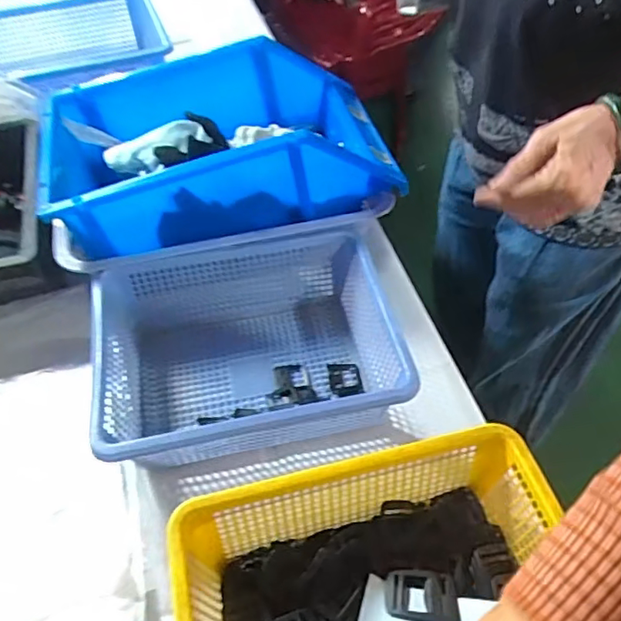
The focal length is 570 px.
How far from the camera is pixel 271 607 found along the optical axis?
413mm

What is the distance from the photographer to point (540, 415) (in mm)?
1034

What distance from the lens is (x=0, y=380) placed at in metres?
0.555

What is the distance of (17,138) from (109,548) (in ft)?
1.581

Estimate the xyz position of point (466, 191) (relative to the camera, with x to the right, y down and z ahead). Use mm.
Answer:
(238, -182, 865)

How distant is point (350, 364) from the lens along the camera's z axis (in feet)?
1.892

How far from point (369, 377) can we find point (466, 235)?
1.629 ft

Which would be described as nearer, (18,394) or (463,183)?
(18,394)

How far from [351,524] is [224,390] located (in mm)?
187

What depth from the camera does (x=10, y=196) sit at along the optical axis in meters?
0.661

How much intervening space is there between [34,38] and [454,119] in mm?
1599

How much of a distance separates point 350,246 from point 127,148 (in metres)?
0.269

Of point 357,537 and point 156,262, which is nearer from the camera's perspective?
point 357,537

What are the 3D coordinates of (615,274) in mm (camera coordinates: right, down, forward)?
(399, -47, 740)

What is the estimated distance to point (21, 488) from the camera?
49.2cm

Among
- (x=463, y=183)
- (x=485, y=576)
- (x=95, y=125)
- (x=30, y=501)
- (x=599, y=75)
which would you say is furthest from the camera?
(x=463, y=183)

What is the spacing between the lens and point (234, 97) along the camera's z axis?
67.7cm

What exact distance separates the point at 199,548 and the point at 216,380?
7.65 inches

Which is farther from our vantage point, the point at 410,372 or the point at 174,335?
the point at 174,335

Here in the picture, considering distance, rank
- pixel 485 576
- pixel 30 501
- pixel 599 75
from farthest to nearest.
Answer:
pixel 599 75 → pixel 30 501 → pixel 485 576

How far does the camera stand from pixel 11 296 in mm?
551

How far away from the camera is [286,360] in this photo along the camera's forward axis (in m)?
0.585

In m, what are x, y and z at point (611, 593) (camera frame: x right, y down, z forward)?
(0.131, 0.124, 0.247)
